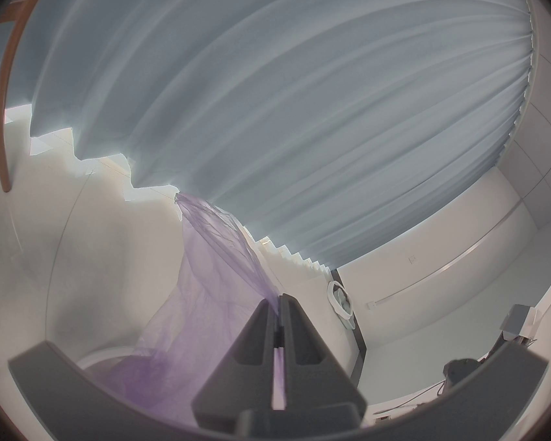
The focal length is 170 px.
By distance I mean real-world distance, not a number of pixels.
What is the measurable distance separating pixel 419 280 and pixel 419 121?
5.848 ft

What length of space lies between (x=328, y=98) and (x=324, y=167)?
247 millimetres

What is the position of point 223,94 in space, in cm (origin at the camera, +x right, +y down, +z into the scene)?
(-11.0, -26.3, 29.0)

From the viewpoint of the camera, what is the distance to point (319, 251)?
129.3cm

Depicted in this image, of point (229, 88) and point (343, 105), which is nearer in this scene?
point (229, 88)

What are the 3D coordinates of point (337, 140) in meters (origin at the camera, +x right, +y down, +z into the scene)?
(0.222, -0.280, 0.539)

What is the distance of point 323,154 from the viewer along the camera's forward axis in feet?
1.86

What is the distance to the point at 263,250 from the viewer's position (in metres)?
0.99

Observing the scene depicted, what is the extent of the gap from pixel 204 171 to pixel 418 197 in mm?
1386

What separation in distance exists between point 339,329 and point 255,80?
5.848ft

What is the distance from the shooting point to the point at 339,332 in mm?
1306

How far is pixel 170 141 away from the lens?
343 millimetres

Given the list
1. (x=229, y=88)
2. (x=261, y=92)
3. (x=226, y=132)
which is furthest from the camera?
(x=226, y=132)

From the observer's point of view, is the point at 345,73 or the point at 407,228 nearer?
the point at 345,73

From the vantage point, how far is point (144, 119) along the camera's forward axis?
13.40 inches

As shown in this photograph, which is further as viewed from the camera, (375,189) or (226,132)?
(375,189)

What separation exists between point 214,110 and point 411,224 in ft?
6.73

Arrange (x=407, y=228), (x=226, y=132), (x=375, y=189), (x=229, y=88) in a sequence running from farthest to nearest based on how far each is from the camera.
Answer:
(x=407, y=228)
(x=375, y=189)
(x=226, y=132)
(x=229, y=88)

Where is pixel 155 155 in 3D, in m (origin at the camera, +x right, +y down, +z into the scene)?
(-0.314, -0.165, 0.363)

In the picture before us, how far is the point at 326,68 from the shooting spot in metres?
0.35

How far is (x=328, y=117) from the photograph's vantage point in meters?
0.41

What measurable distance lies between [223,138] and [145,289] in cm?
48.2

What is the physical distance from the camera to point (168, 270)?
0.44 metres
